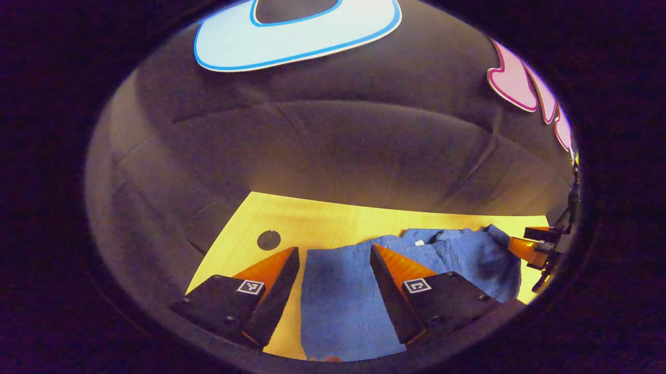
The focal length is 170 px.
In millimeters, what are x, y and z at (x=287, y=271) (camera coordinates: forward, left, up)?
(116, 37, -73)

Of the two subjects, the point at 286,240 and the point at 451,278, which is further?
the point at 286,240

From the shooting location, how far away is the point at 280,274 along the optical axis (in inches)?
3.89

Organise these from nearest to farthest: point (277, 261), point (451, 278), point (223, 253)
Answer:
point (451, 278) < point (277, 261) < point (223, 253)

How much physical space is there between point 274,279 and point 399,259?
9.3cm

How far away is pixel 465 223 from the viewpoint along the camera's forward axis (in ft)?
1.05

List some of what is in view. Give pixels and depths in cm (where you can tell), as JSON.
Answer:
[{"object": "blue knit garment", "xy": [343, 296]}, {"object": "yellow wooden table", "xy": [322, 221], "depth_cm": 38.4}]

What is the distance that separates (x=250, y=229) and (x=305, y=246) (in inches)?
6.11

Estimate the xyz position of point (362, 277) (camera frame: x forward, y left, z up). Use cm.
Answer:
(24.7, -4.9, -16.5)

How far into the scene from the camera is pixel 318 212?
402 millimetres

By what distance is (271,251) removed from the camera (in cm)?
32.9

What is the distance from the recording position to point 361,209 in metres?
0.39

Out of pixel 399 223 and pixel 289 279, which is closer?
pixel 289 279

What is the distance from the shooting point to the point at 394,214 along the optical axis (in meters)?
0.37

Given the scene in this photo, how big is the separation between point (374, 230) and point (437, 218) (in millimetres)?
164

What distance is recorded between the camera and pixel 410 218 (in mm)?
360

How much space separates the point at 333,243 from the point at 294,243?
87mm

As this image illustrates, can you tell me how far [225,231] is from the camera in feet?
1.21
